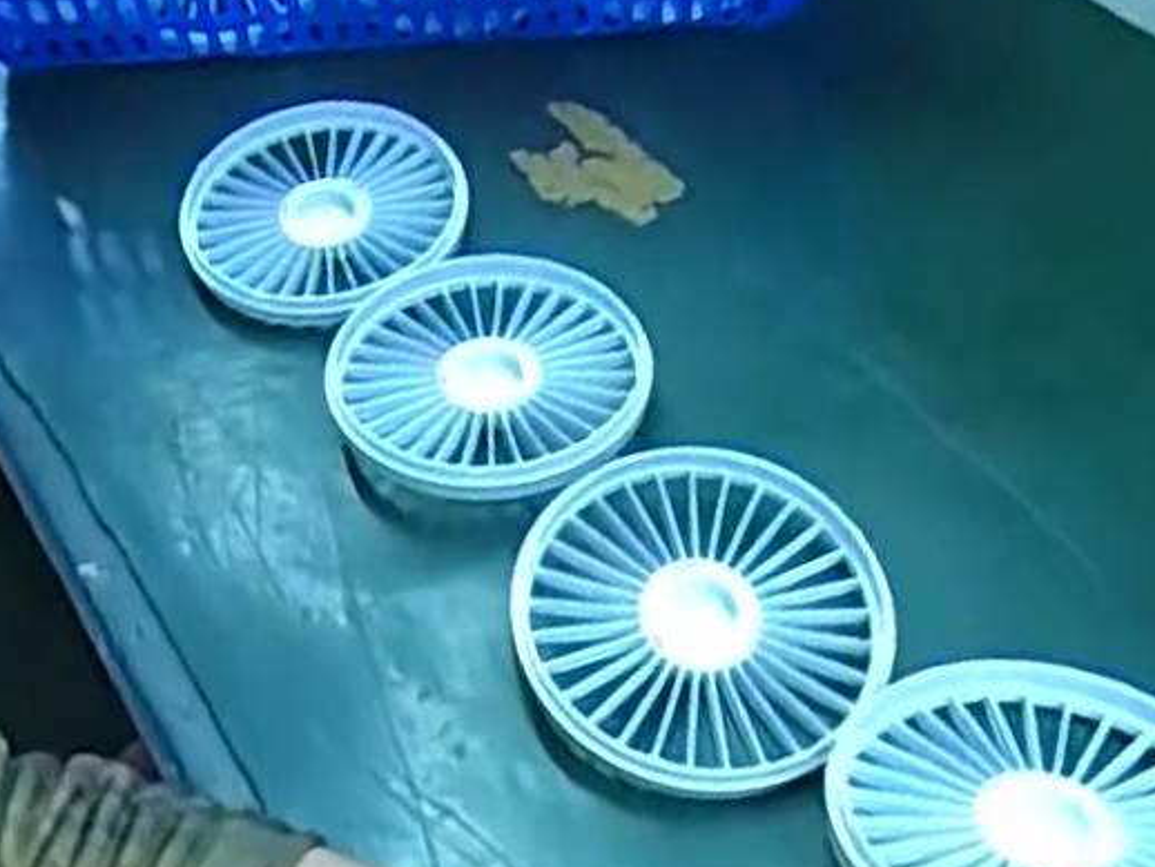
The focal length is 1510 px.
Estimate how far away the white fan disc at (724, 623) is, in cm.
36.6
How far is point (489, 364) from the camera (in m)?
0.417
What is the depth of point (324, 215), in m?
0.467
